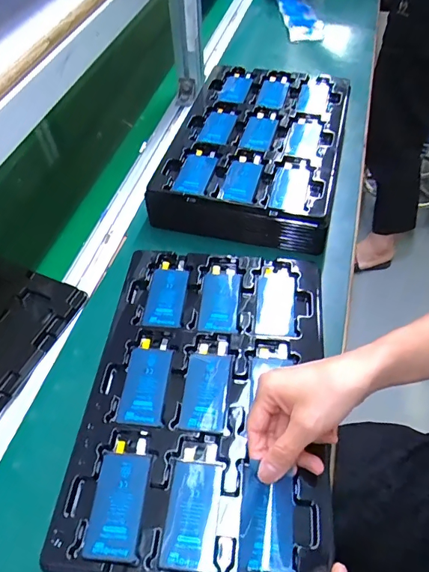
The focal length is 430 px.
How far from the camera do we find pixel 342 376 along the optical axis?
0.345 m

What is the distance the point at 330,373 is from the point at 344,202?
310 mm

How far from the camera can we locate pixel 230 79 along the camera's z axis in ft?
2.241

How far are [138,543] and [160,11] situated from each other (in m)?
0.766

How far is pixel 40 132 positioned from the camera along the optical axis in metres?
0.895

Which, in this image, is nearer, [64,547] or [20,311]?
[64,547]

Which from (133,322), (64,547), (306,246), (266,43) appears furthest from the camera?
(266,43)

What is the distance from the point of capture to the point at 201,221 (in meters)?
0.545

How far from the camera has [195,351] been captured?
0.451 meters

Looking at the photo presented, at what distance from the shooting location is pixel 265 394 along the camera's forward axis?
355 mm

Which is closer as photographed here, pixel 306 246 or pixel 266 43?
pixel 306 246

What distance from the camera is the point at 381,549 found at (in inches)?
15.92

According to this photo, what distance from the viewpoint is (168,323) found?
46.9 cm

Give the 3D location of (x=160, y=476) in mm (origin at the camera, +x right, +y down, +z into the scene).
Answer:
(-48, 168, 377)

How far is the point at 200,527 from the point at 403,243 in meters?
1.231

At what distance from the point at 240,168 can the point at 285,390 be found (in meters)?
0.318

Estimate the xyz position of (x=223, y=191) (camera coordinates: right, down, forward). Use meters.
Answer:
(0.011, -0.119, 0.538)

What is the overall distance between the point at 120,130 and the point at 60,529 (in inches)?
23.05

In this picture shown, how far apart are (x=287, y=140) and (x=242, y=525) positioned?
470 mm

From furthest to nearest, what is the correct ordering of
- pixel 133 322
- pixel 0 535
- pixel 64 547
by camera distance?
pixel 0 535 > pixel 133 322 > pixel 64 547

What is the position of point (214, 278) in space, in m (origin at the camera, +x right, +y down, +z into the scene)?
(0.000, -0.009, 0.508)

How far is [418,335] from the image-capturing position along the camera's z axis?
36.3 centimetres
